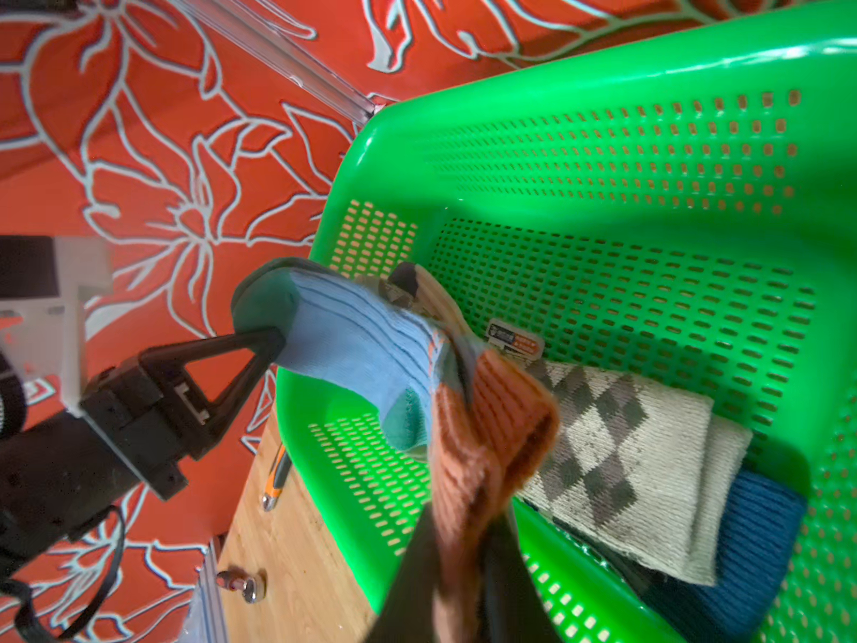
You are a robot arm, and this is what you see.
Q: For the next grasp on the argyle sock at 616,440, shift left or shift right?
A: Right.
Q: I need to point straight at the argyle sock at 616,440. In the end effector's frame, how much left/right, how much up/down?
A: 0.078m right and 0.049m down.
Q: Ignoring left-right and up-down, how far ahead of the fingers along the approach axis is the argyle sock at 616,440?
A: 0.078m.
